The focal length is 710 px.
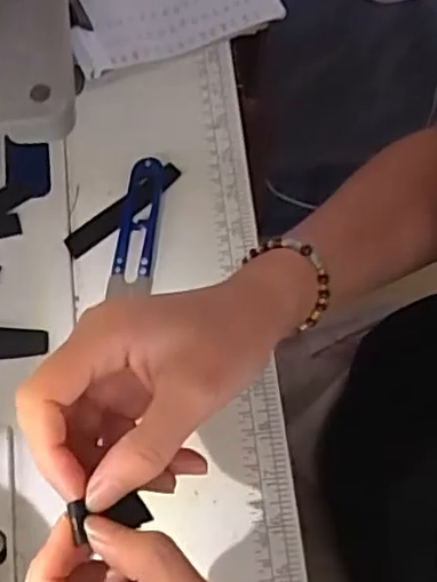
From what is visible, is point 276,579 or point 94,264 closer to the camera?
point 276,579

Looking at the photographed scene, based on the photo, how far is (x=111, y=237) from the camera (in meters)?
0.44

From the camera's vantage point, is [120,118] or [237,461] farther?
[120,118]

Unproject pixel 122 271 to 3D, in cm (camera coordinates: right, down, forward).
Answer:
(-5.9, -1.1, 43.6)

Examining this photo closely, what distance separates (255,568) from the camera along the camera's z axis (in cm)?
36.9

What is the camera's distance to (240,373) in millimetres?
278

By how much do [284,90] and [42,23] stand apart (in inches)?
17.05

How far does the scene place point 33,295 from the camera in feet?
1.40

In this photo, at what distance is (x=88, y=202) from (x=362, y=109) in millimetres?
477

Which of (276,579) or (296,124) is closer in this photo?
(276,579)

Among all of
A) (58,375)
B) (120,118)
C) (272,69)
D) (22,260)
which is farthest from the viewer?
(272,69)

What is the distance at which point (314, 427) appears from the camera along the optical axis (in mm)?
546

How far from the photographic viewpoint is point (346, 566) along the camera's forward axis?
530 millimetres

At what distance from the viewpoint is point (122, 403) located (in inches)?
11.43

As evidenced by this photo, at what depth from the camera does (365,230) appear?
38.5cm

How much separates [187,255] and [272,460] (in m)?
0.13

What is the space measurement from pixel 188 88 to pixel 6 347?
222mm

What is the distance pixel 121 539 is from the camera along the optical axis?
24.5 cm

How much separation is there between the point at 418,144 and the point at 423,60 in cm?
42.1

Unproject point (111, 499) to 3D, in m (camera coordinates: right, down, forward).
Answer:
(-0.040, 0.077, 0.256)

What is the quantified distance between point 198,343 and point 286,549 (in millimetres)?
161

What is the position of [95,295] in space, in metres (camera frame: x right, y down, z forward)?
(-0.075, 0.003, 0.430)

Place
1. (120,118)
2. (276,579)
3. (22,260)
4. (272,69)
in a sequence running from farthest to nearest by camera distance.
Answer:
(272,69) → (120,118) → (22,260) → (276,579)
